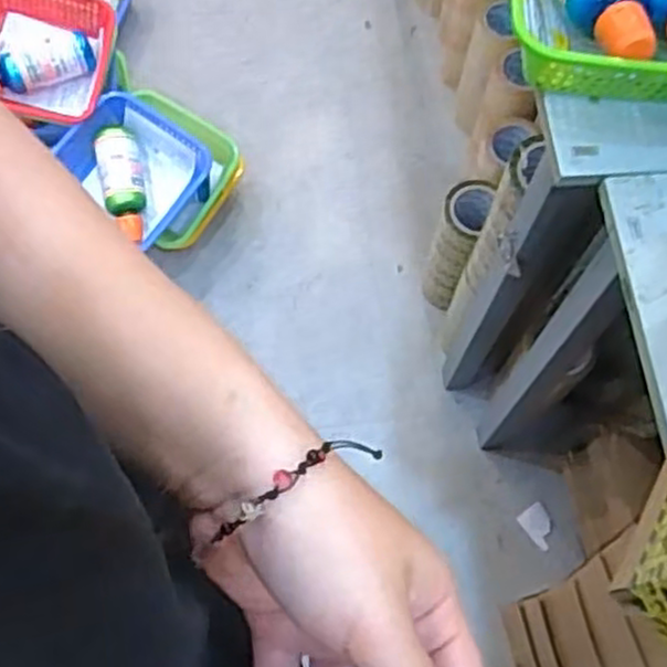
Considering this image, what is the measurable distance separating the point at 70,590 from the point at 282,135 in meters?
1.495

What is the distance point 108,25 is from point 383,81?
1.871ft

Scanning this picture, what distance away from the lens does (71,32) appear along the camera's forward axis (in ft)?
4.397

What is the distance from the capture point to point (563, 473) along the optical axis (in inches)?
51.96

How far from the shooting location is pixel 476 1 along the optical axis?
1.421 m

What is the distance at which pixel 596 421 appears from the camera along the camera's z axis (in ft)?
3.844

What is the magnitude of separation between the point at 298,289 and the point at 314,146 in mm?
309

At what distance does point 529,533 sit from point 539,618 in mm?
232

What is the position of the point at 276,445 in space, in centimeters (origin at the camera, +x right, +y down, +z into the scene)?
(-1.9, 3.6, 26.7)

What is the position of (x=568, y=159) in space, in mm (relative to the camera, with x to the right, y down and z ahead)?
(205, -152, 690)

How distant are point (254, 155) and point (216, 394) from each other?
53.51 inches

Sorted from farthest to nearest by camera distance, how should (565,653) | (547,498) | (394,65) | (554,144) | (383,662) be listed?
(394,65), (547,498), (565,653), (554,144), (383,662)

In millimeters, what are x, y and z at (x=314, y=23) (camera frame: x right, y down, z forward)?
(-42, -674, 1713)

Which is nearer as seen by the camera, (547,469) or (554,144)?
(554,144)

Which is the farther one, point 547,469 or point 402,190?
point 402,190

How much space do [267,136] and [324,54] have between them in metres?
0.242

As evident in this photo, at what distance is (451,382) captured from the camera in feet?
4.526

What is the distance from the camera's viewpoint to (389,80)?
5.402 feet

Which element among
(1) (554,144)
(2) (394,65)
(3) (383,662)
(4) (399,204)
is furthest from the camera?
(2) (394,65)

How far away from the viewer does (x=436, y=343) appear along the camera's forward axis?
55.78 inches

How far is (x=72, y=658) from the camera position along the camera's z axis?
170mm

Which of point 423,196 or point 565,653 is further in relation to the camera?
point 423,196

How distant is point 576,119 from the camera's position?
2.303 feet
